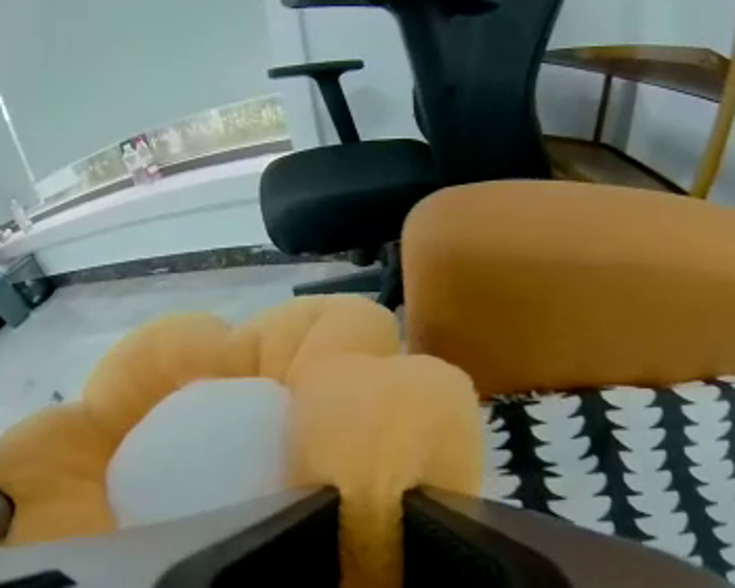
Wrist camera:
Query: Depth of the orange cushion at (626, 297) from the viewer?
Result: About 17.6 centimeters.
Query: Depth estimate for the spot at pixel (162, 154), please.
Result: About 138.6 centimeters.
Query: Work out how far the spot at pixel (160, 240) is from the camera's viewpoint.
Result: About 131.2 centimeters.
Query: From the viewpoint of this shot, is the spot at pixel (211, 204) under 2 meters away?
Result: Yep.
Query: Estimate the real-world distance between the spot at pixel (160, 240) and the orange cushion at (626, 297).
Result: About 161.2 centimeters.
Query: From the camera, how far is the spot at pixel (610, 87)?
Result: About 66.5 centimeters.
